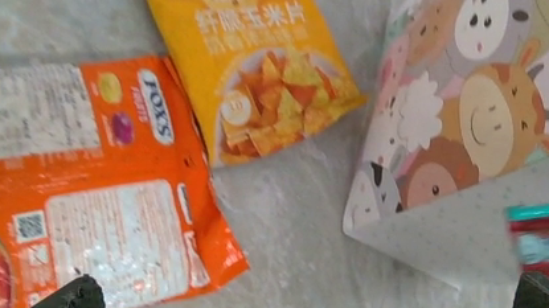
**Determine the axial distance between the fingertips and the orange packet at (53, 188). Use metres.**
0.119

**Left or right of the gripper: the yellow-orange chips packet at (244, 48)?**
left

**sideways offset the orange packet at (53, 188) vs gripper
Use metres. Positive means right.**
-0.112

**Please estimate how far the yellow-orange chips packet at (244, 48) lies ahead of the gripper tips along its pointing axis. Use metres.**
0.236

